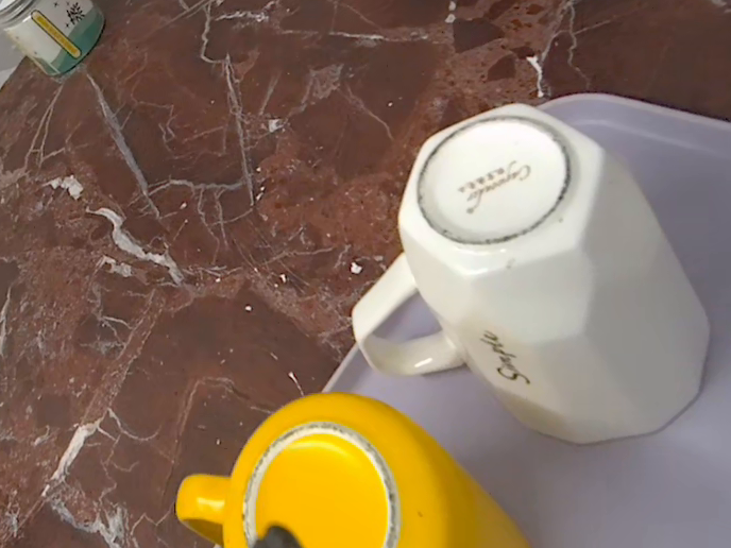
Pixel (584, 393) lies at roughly twenty-nine centimetres from the camera.
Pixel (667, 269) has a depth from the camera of twenty-eight centimetres.
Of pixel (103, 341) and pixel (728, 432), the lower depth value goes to pixel (728, 432).
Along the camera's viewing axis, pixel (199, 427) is forty centimetres out.
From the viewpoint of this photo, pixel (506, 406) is thirty-four centimetres away.
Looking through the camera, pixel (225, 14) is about fifty-six centimetres away.
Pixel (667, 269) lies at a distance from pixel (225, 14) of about thirty-nine centimetres.
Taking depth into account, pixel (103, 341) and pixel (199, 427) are ten centimetres apart.
